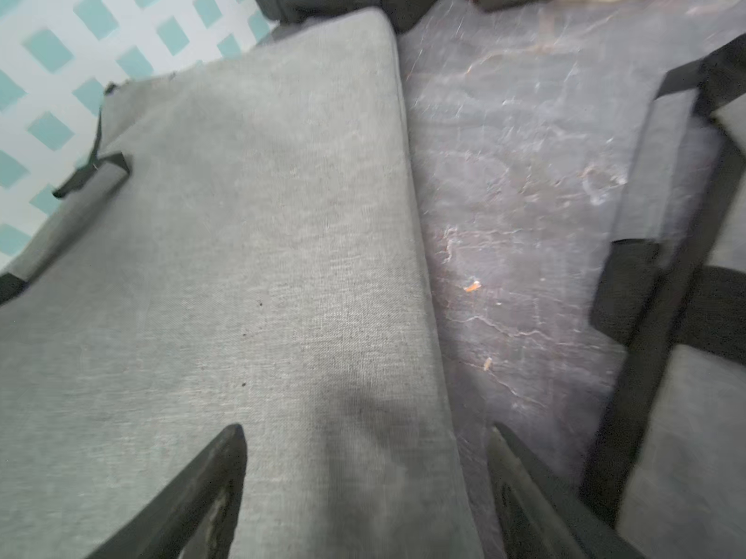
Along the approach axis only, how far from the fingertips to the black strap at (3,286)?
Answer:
12.2 centimeters
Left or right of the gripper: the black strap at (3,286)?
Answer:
left
